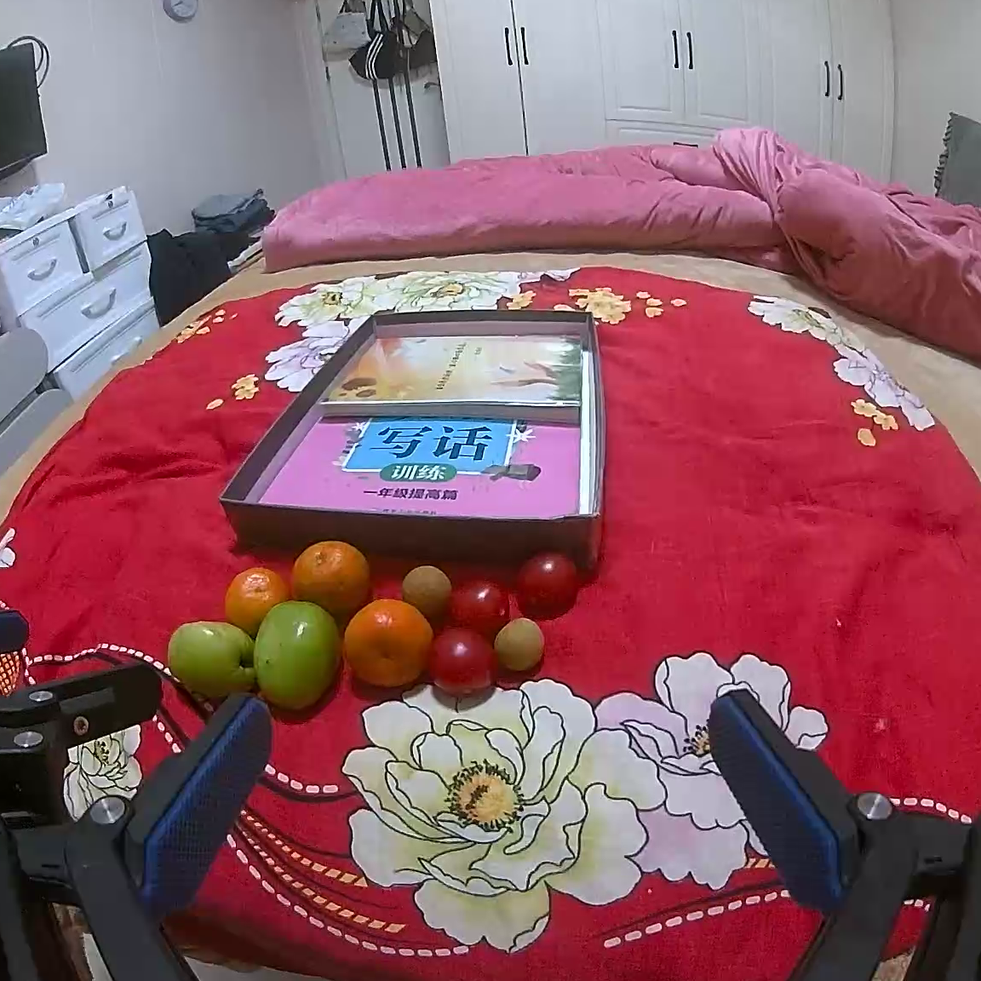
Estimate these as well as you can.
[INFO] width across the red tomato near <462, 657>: 0.03 meters.
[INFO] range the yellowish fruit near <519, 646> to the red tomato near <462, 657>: 0.03 meters.
